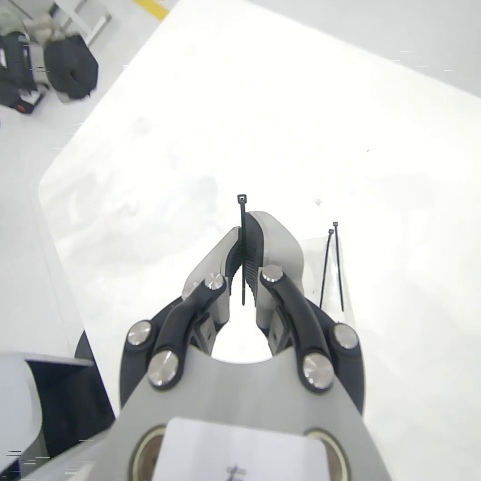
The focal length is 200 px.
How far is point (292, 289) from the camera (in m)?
0.08
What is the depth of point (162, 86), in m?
0.39
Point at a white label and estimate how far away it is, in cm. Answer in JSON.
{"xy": [197, 450], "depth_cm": 4.3}
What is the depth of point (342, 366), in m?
0.06
